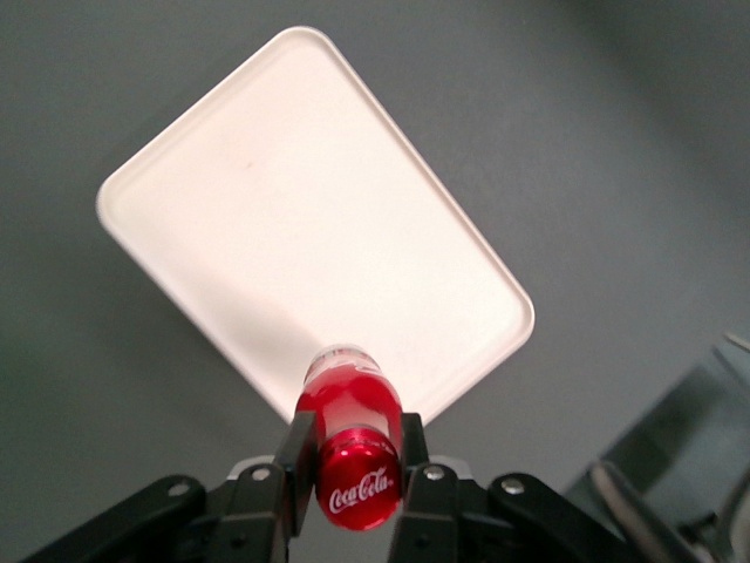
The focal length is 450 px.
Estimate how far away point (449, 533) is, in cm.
8.0
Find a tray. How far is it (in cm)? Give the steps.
Position in the image: (283, 210)
Edges: (194, 106), (445, 407)
Apparent size = sqrt((445 - 194)^2 + (407 - 106)^2) = 392 px
True size ≈ 36.5 cm
Distance from the camera = focal length * true size / apparent size = 450 * 36.5 / 392 = 41.9 cm
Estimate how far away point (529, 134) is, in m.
0.432
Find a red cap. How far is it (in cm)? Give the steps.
Position in the image: (358, 489)
Edges: (358, 428), (358, 529)
Apparent size = 529 - 428 = 101 px
True size ≈ 2.8 cm
Distance from the camera = focal length * true size / apparent size = 450 * 2.8 / 101 = 12.5 cm
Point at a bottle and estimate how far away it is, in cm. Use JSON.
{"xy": [355, 404], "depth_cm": 16.3}
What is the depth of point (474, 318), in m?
0.445
